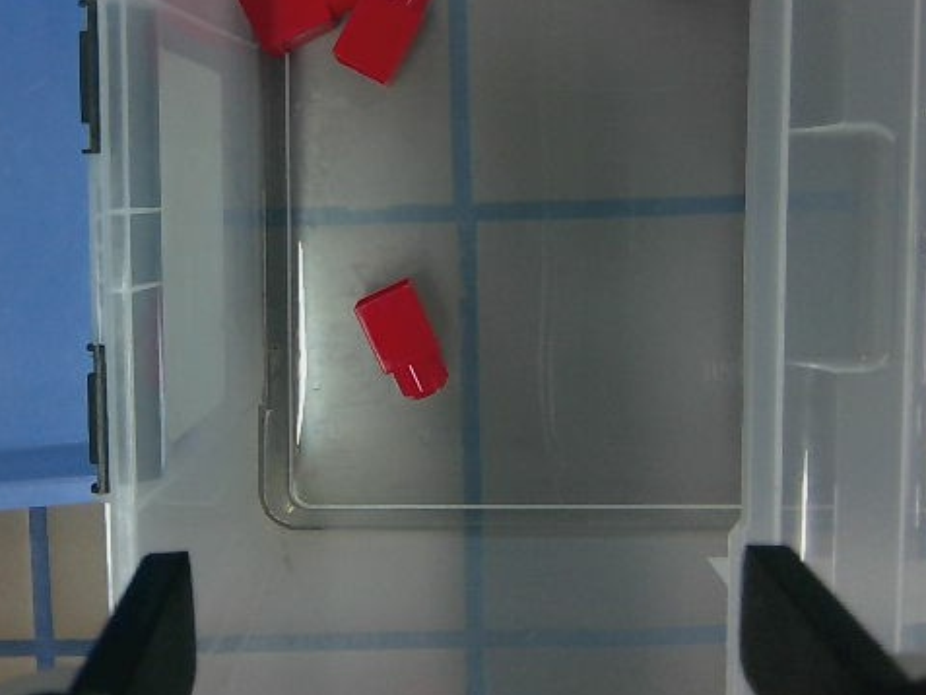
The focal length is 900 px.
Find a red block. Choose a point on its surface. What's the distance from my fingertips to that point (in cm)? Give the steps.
Where the fingertips would meet: pixel (461, 567), depth ≈ 16.0 cm
Red block: pixel (406, 346), depth ≈ 44.2 cm
Forward = object depth - fingertip depth = 44.2 - 16.0 = 28.2 cm
Right of the fingertips ≈ -0.5 cm
Down from the fingertips ≈ -0.7 cm
Straight-line distance = √(forward² + right² + down²) = √(28.2² + (-0.5)² + (-0.7)²) = 28.2 cm
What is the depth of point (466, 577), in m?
0.487
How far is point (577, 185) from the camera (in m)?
0.472
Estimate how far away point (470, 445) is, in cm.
48.2
